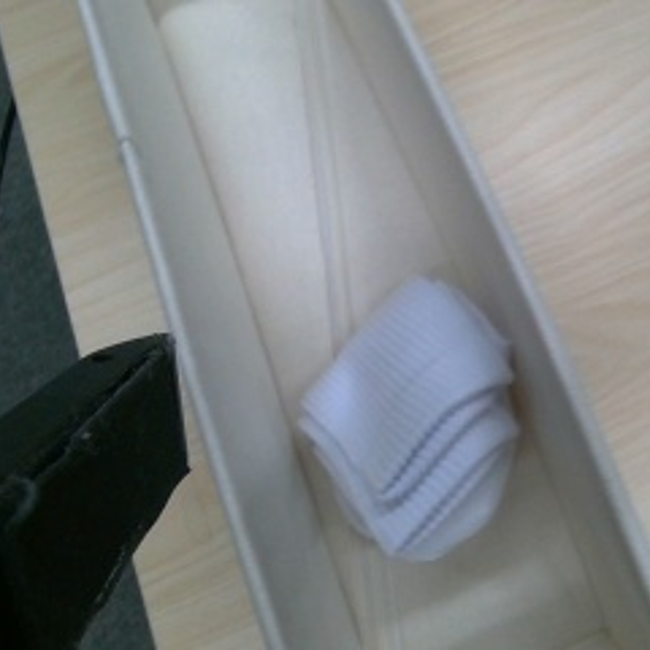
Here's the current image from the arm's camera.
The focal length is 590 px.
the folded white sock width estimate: 8.4 centimetres
